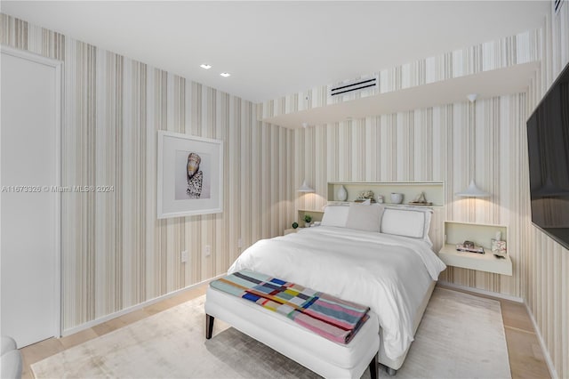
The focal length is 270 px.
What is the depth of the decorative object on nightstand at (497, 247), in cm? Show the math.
Edges: (498, 240), (498, 258)
Physical span: about 21.0 cm
Span in the image = 258 - 240 = 18 px
Distance from the camera = focal length * physical span / span in the image = 270 * 21.0 / 18 = 315.0 cm
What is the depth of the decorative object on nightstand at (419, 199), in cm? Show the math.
Edges: (408, 203), (433, 203)
Physical span: about 33.5 cm
Span in the image = 433 - 408 = 25 px
Distance from the camera = focal length * physical span / span in the image = 270 * 33.5 / 25 = 361.8 cm
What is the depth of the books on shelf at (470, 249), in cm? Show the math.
Edges: (456, 247), (484, 250)
Physical span: about 33.6 cm
Span in the image = sqrt((484 - 456)^2 + (250 - 247)^2) = 28 px
Distance from the camera = focal length * physical span / span in the image = 270 * 33.6 / 28 = 324.0 cm
